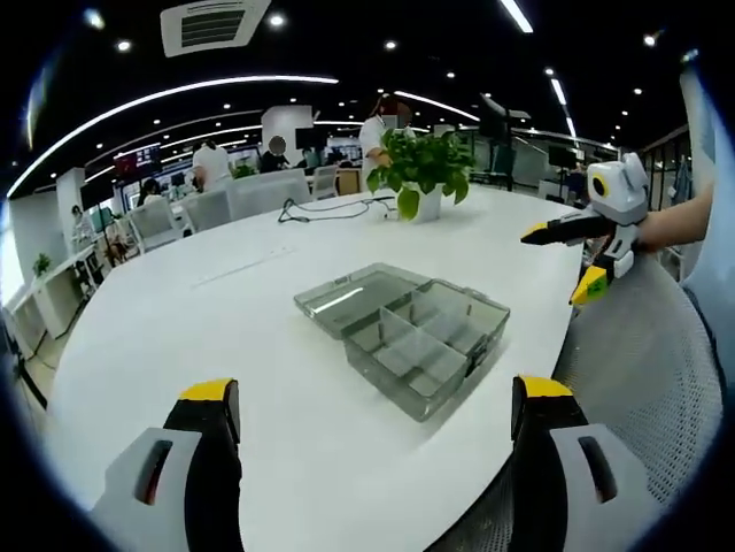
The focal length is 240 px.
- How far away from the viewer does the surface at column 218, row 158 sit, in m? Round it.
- It's roughly 1.75 m from the lens.
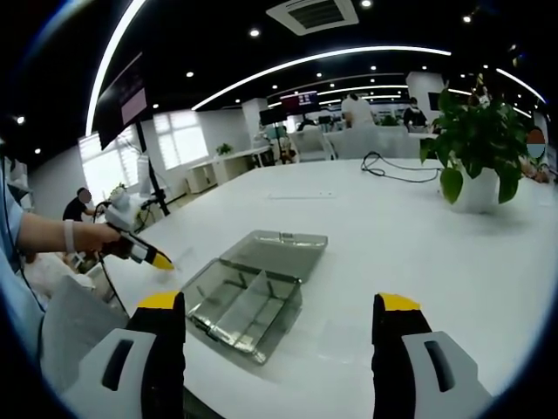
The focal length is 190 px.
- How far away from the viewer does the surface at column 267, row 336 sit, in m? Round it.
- It's roughly 0.16 m from the lens.
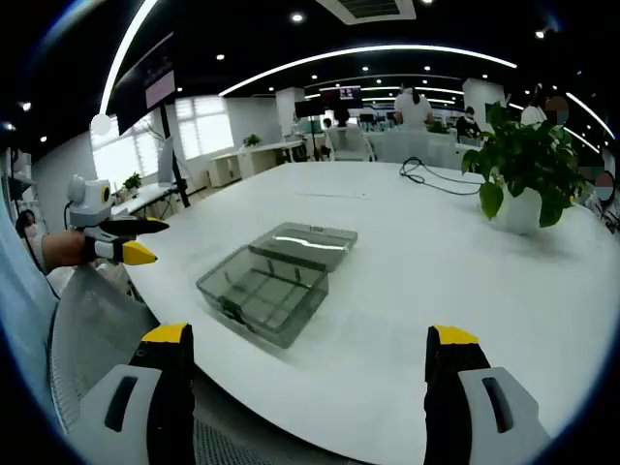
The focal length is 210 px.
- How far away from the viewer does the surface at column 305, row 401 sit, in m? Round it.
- It's roughly 0.15 m from the lens.
